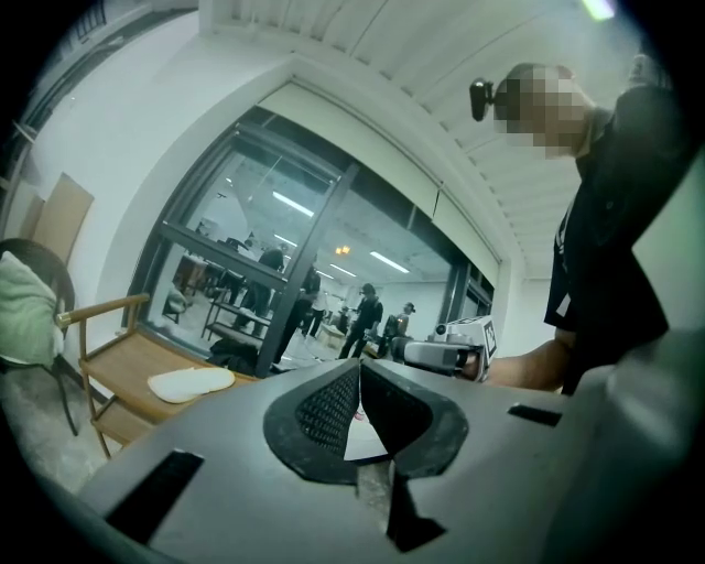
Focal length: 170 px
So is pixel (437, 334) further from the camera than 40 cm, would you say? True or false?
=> false
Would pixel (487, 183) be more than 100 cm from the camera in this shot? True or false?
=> true
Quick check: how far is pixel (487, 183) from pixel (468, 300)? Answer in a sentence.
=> The direct distance between pixel (487, 183) and pixel (468, 300) works out to 150 cm.
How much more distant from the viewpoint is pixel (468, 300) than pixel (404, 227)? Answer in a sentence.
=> The additional distance from the camera to pixel (468, 300), beyond pixel (404, 227), is 34 cm.
